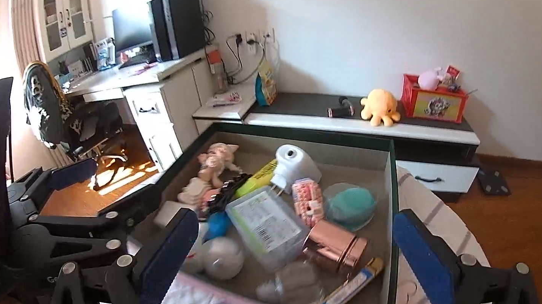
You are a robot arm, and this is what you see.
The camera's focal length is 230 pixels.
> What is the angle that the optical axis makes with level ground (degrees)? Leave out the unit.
38
